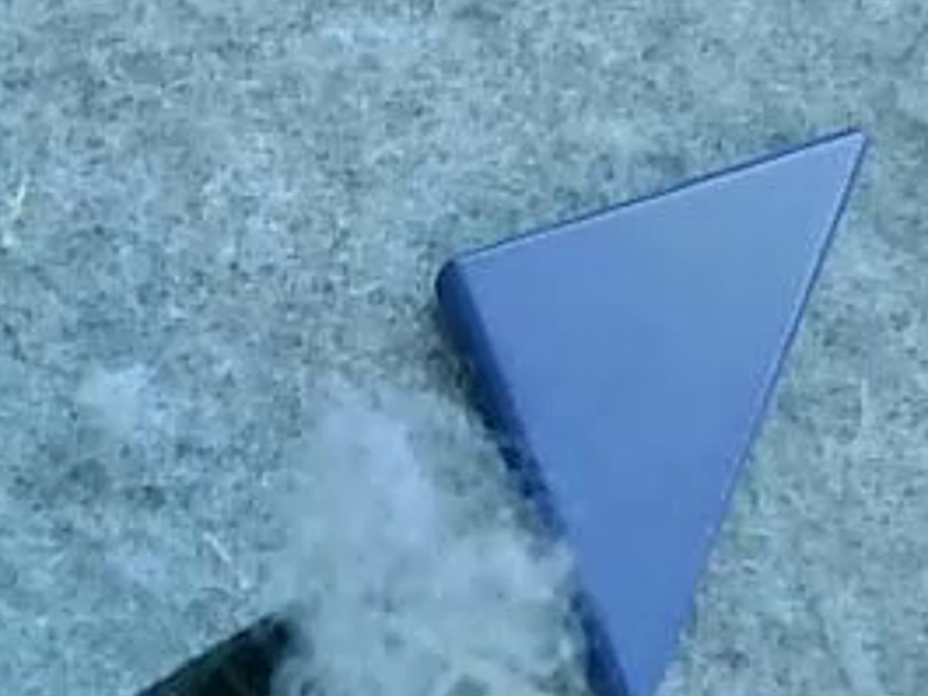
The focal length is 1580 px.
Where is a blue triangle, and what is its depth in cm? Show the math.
Pixel: (625, 334)
Edges: (445, 320), (754, 435)
Size in pixels = √((754 − 445)² + (435 − 320)²) = 330 px
Actual size ≈ 3.0 cm
Distance = focal length × actual size ÷ size in pixels = 1580 × 3.0 ÷ 330 = 14.4 cm
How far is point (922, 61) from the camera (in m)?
0.166
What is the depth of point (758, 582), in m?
0.151
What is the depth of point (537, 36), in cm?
16.1
